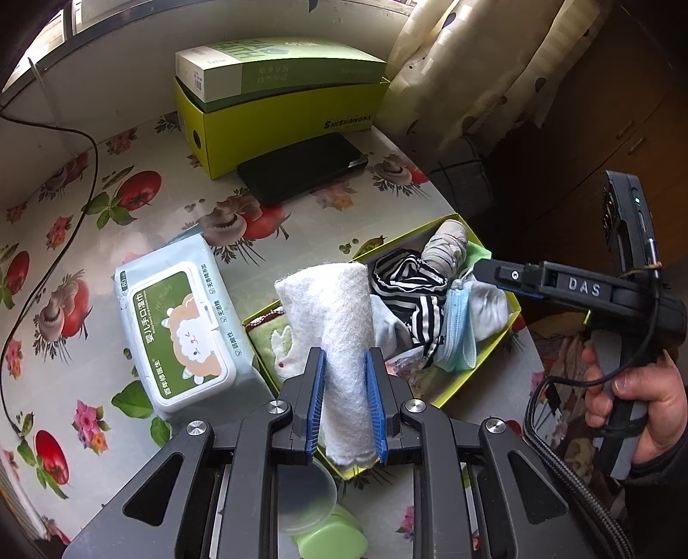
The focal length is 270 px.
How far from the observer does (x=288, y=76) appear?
0.207 meters

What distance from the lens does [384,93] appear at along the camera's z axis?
31.6cm

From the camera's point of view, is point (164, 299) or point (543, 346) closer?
point (164, 299)

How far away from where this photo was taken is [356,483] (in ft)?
0.650

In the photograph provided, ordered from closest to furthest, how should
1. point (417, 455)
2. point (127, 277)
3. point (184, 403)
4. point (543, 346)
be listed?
1. point (417, 455)
2. point (184, 403)
3. point (127, 277)
4. point (543, 346)

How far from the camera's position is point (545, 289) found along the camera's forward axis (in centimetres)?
12.4

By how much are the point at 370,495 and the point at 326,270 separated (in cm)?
22.1

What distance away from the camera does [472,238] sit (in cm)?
30.4

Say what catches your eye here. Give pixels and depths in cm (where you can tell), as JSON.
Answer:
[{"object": "green bunny cloth", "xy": [275, 344], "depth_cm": 18.4}, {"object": "shallow yellow-green tray", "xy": [499, 344]}, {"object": "rolled sock", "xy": [447, 245], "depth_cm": 26.2}, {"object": "blue face mask", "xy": [458, 335], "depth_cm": 23.2}, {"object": "floral tabletop", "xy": [129, 215], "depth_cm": 22.9}, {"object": "striped black-and-white garment", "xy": [408, 284], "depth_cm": 24.7}]

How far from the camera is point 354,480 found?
0.652 feet

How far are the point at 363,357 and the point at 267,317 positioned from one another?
9.6cm

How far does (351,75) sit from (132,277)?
32.6 centimetres

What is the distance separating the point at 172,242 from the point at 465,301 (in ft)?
1.013

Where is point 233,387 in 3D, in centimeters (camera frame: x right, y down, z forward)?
(-7.0, 6.4, 15.2)

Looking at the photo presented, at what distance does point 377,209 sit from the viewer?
317 millimetres

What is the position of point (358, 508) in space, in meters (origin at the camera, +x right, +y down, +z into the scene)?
(0.016, 0.210, 0.187)

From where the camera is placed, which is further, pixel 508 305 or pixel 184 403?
pixel 508 305

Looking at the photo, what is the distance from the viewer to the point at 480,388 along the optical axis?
26.5 cm
